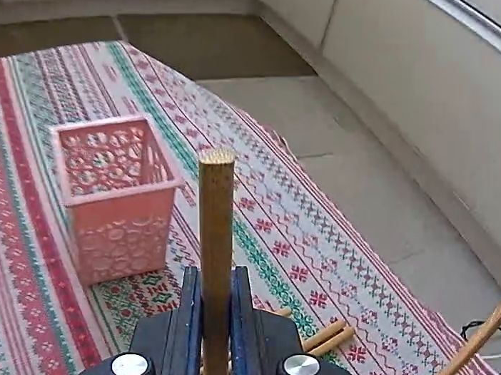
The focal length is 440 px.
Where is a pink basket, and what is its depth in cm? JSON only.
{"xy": [113, 240], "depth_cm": 29.7}
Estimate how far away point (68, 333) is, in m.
0.292
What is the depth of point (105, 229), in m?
0.283
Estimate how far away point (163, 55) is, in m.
1.132
